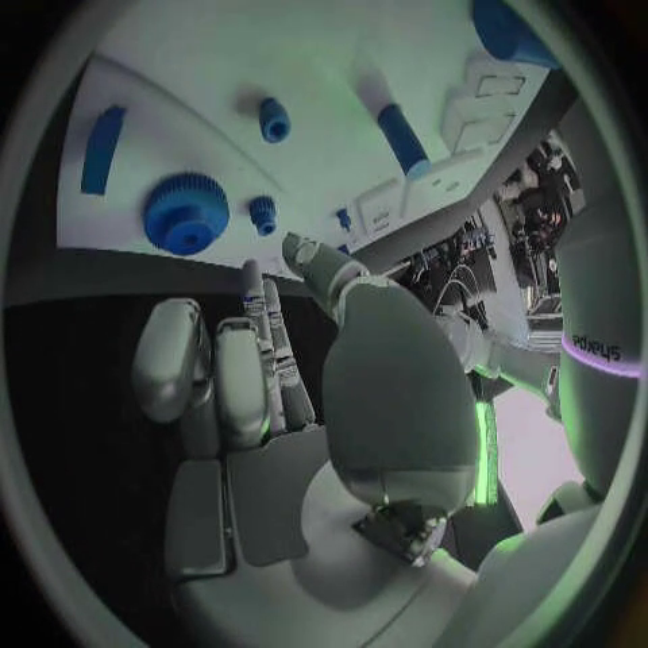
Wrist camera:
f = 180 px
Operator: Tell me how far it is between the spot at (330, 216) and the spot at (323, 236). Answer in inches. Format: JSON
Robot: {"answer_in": 1.6}
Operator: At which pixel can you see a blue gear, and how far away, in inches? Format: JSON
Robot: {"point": [184, 216], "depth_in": 3.3}
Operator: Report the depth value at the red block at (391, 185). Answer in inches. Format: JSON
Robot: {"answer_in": null}
